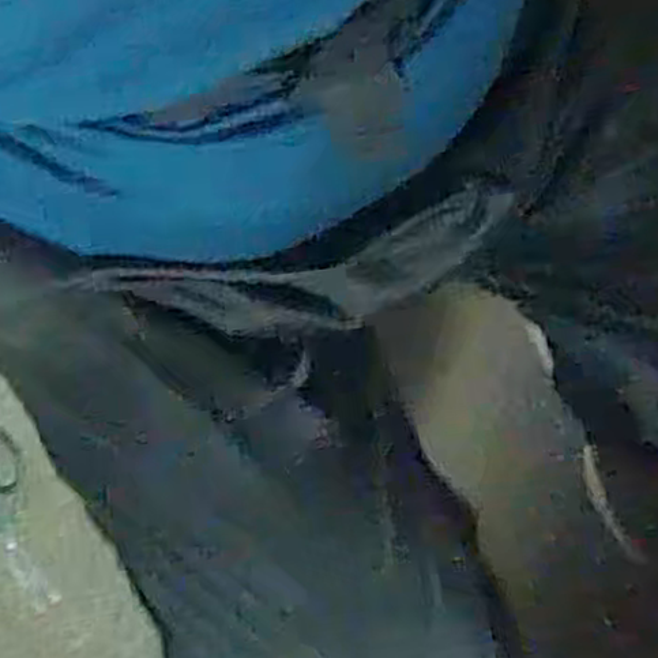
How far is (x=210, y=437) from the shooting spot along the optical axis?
1.447ft

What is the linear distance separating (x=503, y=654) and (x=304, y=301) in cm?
17.5

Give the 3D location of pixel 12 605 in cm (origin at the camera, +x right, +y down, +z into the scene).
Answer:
(-27.4, 23.8, 85.7)

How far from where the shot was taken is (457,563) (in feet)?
1.440

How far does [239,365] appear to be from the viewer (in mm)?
449

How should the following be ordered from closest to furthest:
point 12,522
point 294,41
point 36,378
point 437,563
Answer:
1. point 294,41
2. point 437,563
3. point 36,378
4. point 12,522

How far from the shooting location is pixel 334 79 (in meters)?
0.317

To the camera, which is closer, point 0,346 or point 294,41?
point 294,41

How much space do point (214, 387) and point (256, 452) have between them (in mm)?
35

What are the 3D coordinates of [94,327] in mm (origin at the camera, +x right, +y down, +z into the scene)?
(-110, -1, 451)

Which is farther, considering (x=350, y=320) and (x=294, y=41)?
(x=350, y=320)

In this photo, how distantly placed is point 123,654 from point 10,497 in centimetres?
16.8

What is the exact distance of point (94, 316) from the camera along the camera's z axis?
1.478 feet

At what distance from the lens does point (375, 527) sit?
0.431 metres

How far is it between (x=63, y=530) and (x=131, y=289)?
49.3cm

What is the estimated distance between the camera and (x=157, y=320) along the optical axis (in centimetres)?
44.8

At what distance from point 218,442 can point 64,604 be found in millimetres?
498

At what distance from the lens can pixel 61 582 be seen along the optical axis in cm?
86.7

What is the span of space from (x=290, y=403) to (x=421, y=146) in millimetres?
133

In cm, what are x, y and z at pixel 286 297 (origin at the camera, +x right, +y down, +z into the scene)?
(-2.0, -1.5, 46.0)

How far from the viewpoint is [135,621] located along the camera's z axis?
0.873 m

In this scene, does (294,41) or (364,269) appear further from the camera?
(364,269)

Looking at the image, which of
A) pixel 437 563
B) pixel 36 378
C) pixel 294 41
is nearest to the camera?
pixel 294 41
